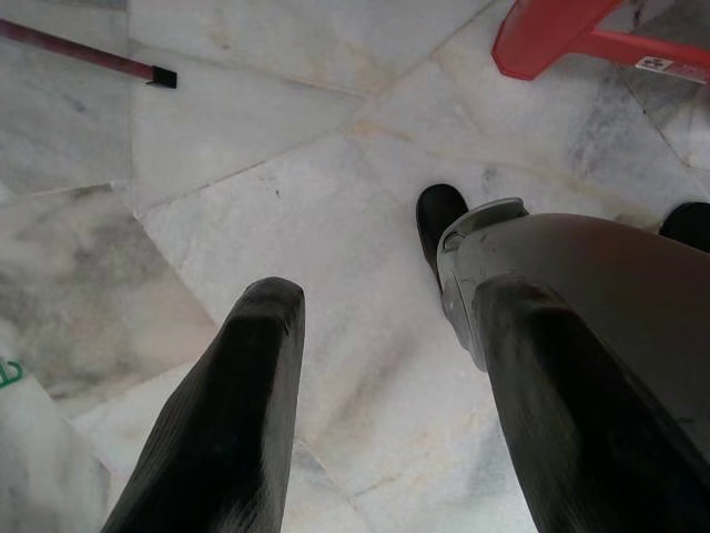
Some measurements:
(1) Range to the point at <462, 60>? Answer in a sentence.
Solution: The distance from the camera to the point at <462, 60> is 22.9 in.
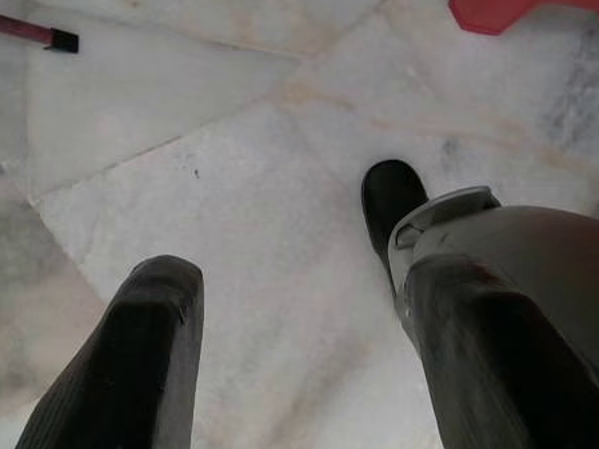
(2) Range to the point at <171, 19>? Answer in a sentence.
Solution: The distance from the camera to the point at <171, 19> is 24.4 in.
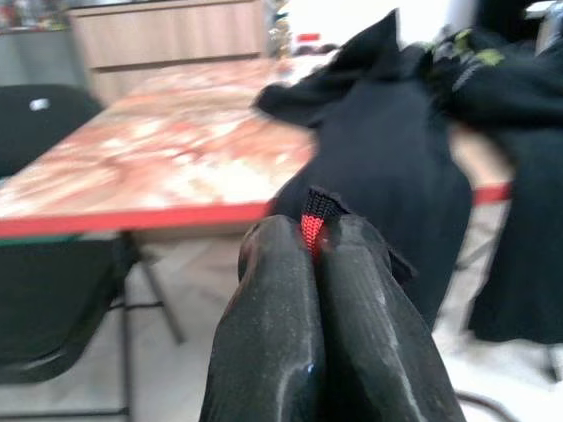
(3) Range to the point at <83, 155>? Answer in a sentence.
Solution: The distance from the camera to the point at <83, 155> is 19.1 in.
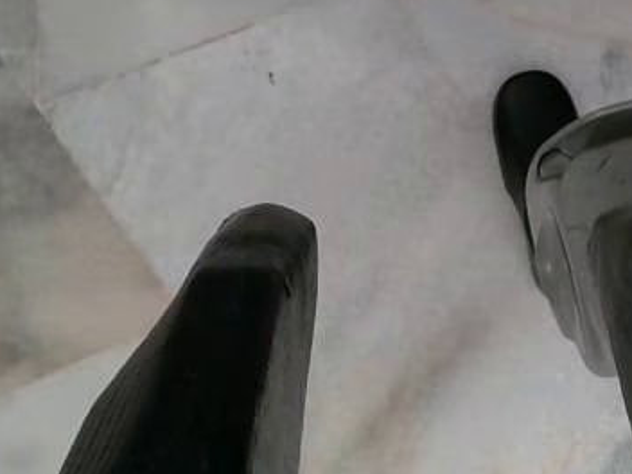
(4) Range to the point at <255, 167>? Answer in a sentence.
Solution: The distance from the camera to the point at <255, 167> is 25.4 in.
